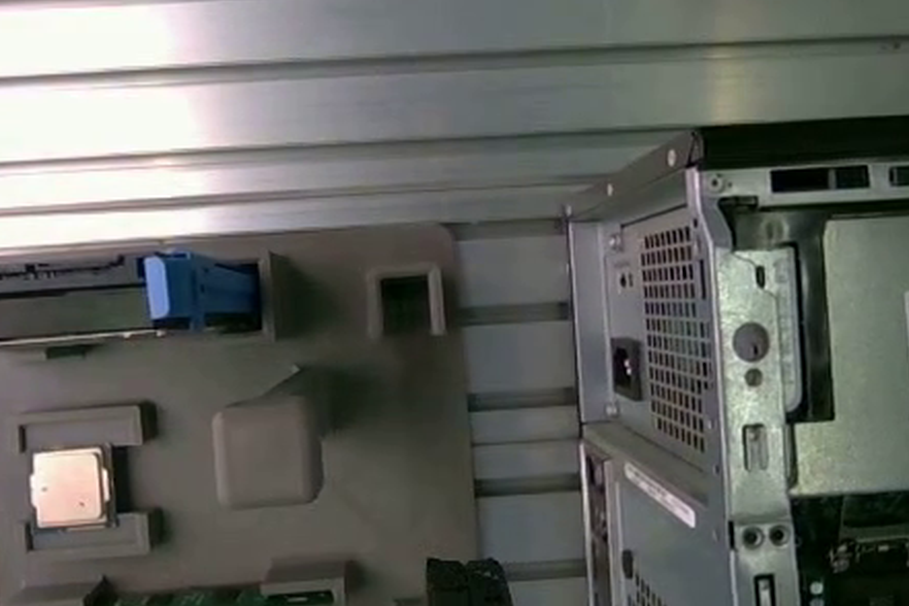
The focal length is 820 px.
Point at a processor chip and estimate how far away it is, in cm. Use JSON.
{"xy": [69, 481], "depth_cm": 35.0}
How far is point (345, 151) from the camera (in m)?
0.378
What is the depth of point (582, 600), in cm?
37.2
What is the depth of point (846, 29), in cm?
38.6
